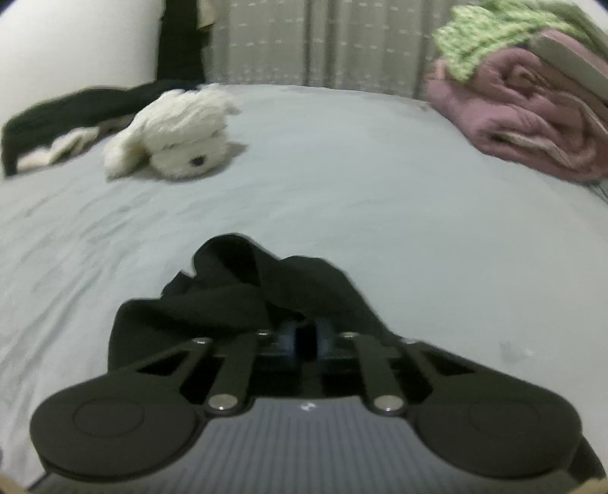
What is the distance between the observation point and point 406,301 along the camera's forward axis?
0.199 meters

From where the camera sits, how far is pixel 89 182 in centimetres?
34.5

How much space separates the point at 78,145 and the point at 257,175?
1.669ft

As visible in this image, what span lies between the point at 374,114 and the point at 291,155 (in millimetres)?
417

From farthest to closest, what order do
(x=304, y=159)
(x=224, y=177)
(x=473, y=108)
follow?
(x=473, y=108) → (x=304, y=159) → (x=224, y=177)

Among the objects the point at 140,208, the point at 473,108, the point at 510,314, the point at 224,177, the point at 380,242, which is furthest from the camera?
the point at 473,108

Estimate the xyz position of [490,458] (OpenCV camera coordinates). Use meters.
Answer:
(0.034, 0.038, 0.033)

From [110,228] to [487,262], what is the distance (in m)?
0.394

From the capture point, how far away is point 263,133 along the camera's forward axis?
502 millimetres

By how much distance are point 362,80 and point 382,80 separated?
0.150 metres

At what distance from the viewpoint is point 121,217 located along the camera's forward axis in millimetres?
272

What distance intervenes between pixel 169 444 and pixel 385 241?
0.241m

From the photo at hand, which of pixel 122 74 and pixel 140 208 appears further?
pixel 122 74

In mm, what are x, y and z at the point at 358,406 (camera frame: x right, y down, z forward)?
(11, 32, 53)

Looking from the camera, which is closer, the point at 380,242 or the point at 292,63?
the point at 380,242

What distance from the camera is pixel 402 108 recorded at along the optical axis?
80.1cm

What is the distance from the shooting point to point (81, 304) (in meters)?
0.177

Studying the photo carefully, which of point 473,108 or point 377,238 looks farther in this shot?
point 473,108

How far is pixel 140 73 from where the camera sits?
1.542 metres

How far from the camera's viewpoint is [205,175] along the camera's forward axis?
0.353 metres

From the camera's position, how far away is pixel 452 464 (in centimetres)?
3.3

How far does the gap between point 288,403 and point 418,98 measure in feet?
7.309

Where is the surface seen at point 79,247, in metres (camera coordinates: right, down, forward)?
(-0.240, -0.006, 0.229)
